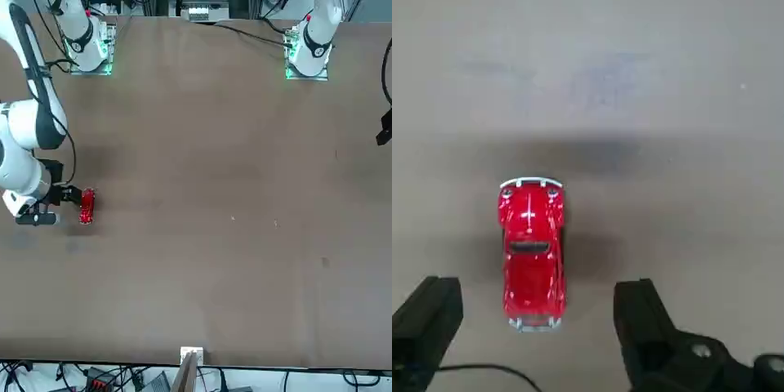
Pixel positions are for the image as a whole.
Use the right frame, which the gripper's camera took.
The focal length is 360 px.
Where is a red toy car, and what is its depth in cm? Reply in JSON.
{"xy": [533, 255], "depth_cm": 23.7}
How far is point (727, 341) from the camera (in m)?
0.279
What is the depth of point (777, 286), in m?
0.269
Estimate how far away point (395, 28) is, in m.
0.243
